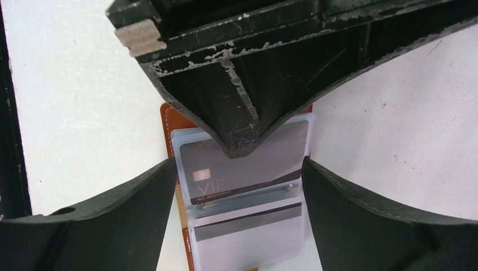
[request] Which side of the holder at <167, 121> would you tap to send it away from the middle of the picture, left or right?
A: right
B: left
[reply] A
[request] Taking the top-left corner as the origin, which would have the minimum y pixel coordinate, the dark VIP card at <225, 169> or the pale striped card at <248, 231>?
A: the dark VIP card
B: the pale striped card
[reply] A
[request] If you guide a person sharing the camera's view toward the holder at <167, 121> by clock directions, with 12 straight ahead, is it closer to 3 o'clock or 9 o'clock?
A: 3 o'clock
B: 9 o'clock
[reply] B
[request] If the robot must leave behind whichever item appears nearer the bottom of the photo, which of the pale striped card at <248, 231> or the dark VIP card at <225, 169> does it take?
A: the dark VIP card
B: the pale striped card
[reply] A
